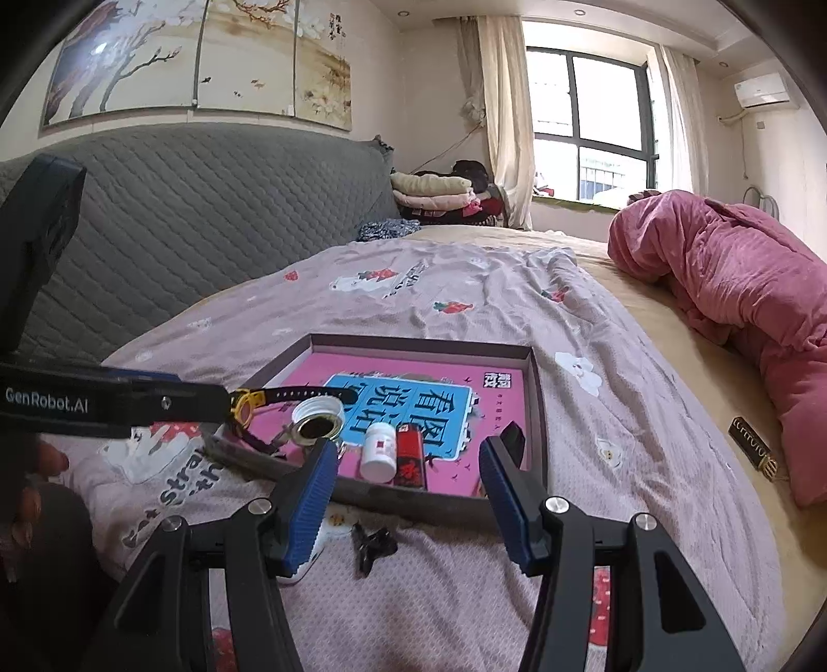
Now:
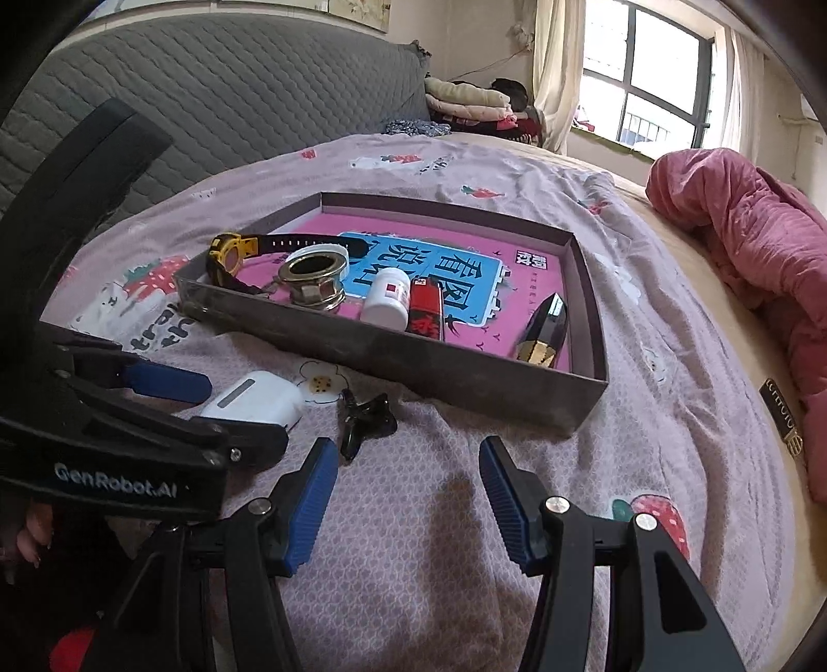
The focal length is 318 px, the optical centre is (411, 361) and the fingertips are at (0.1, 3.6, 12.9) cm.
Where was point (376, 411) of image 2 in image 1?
[381, 539]
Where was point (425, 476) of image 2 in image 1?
[421, 580]
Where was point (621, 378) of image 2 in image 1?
[572, 482]
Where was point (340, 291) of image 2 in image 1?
[341, 445]
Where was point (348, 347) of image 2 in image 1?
[354, 494]
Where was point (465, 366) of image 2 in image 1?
[440, 503]
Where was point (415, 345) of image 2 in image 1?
[403, 492]
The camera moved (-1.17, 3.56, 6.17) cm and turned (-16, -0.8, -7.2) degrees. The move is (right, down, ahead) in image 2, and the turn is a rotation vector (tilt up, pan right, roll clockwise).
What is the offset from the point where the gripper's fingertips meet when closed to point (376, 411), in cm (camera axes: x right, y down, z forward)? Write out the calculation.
In image 1: (381, 539)
Lens distortion: too large to triangulate
Estimated depth ≈ 15.5 cm
Right of the camera = (x - centre x) · depth / focal length = (376 - 411) · 15.5 / 318 = -1.7 cm
Down from the camera = (y - centre y) · depth / focal length = (411 - 361) · 15.5 / 318 = 2.4 cm
Offset = (right, down, depth) - fingertips = (-1.7, 2.4, 15.5) - (0.1, 3.6, 12.9) = (-1.8, -1.2, 2.6) cm
Between the fingers? no
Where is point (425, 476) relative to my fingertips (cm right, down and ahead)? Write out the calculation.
In image 1: (421, 580)
Lens distortion: too large to triangulate
Estimated depth ≈ 13.8 cm
Right of the camera ≈ 0.6 cm
Down from the camera ≈ 5.2 cm
Offset = (right, down, depth) - fingertips = (0.6, 5.2, 13.8) - (0.1, 3.6, 12.9) = (0.5, 1.6, 0.9) cm
Between the fingers? maybe
